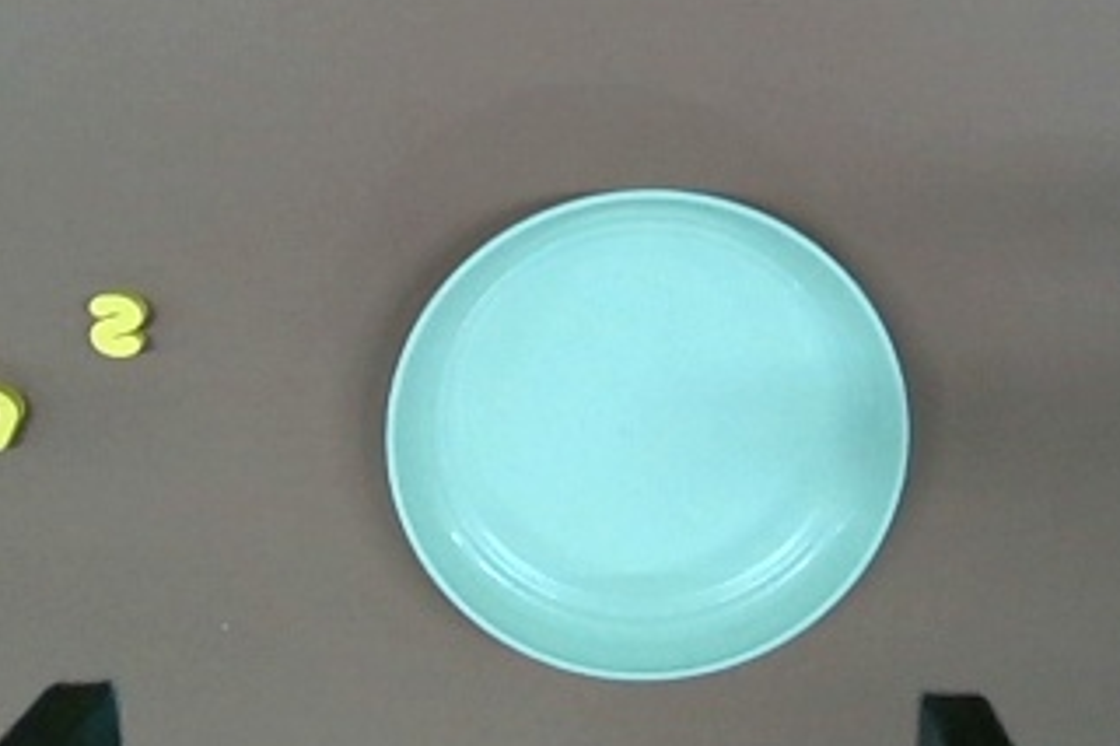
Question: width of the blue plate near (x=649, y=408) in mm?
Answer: 196 mm

